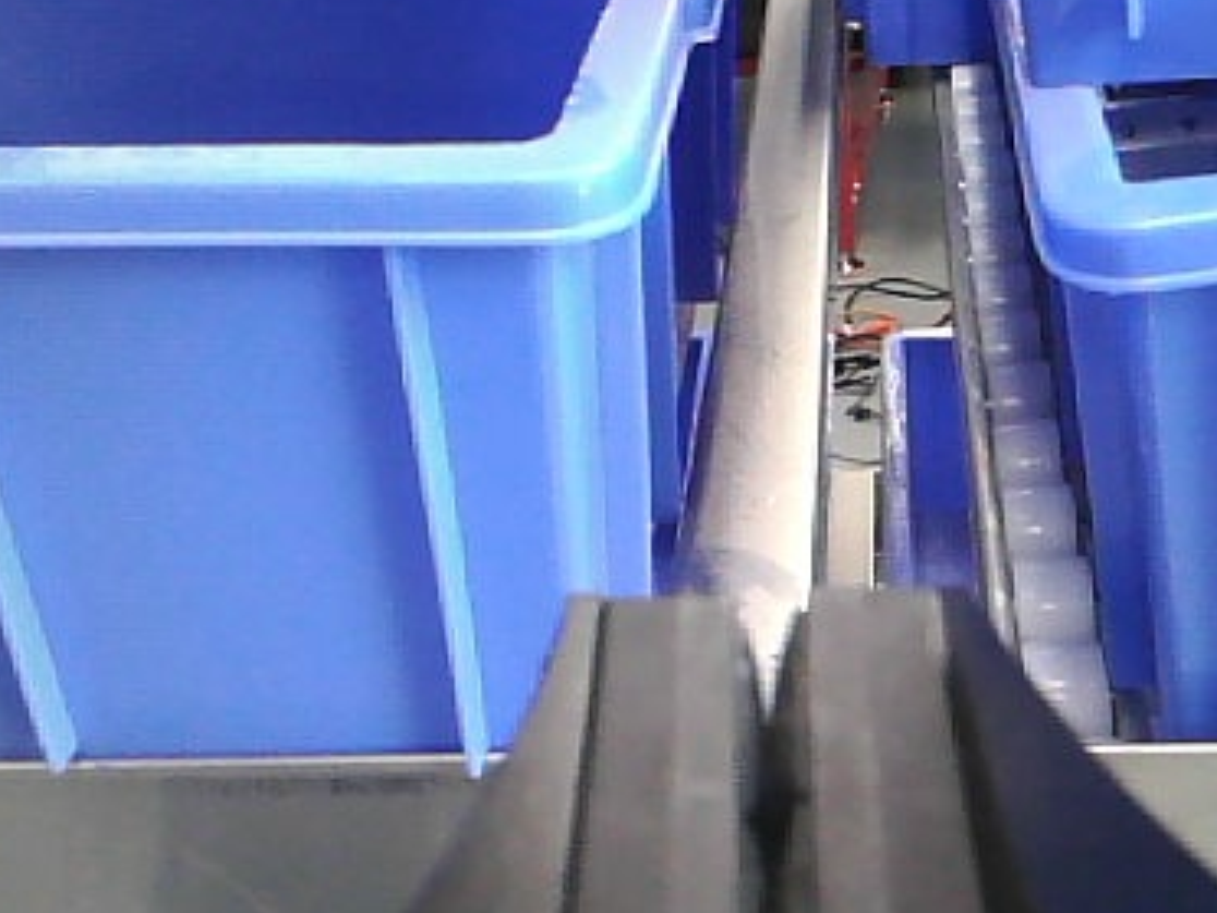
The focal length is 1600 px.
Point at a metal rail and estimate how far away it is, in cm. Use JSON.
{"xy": [770, 351], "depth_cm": 53.2}
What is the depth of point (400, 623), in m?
0.352
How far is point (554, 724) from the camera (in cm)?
9.5
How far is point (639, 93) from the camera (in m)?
0.342
